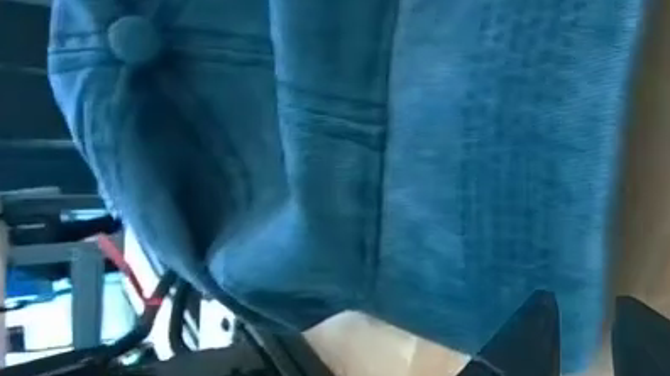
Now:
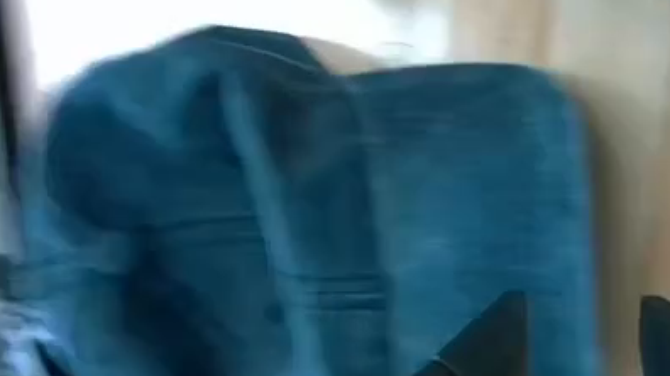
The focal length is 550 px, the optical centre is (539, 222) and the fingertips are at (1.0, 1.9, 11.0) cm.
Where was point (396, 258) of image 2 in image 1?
[403, 85]
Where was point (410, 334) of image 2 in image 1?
[401, 185]
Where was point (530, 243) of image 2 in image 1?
[558, 79]
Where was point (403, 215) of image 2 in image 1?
[422, 38]
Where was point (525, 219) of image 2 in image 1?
[558, 47]
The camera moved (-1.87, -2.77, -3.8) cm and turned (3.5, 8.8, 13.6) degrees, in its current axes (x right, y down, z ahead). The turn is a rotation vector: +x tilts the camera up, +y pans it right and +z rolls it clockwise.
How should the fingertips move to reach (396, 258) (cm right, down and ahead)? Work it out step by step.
Same point in image 1: (403, 85)
Lens distortion: small
Corrected for the turn = (403, 85) rotated by (-3.5, -8.8, -13.6) degrees = (286, 161)
Shift in x = 286 - 396 = -110 px
Pixels from centre = 286 - 539 = -253 px
Depth = (focal length * move right - pixels from centre * move ahead) / shift = (550 * (-1.87) - (-253) * (-3.8)) / (-110) = (-1028.5 - 961.4) / (-110) = -1989.9 / (-110) = 18.1 cm
Right of the camera = (x - centre x) * depth / focal length = (396 - 539) * 18.1 / 550 = -4.7 cm
Down from the camera = (y - centre y) * depth / focal length = (258 - 222) * 18.1 / 550 = 1.2 cm
Offset = (right, down, depth) - fingertips = (-4.7, 1.2, 18.1) - (1.0, 1.9, 11.0) = (-5.7, -0.7, 7.1) cm
Would closing now pinch that exact spot? no
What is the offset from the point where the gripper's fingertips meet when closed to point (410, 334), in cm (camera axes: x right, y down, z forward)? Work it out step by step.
Same point in image 1: (401, 185)
Lens distortion: small
Corrected for the turn = (401, 185) rotated by (-3.5, -8.8, -13.6) degrees = (307, 263)
Shift in x = 307 - 410 = -103 px
Pixels from centre = 307 - 539 = -232 px
Depth = (focal length * move right - pixels from centre * move ahead) / shift = (550 * (-1.87) - (-232) * (-3.8)) / (-103) = (-1028.5 - 881.6) / (-103) = -1910.1 / (-103) = 18.5 cm
Right of the camera = (x - centre x) * depth / focal length = (410 - 539) * 18.5 / 550 = -4.3 cm
Down from the camera = (y - centre y) * depth / focal length = (334 - 222) * 18.5 / 550 = 3.8 cm
Offset = (right, down, depth) - fingertips = (-4.3, 3.8, 18.5) - (1.0, 1.9, 11.0) = (-5.3, 1.9, 7.5) cm
Would closing now pinch that exact spot? no
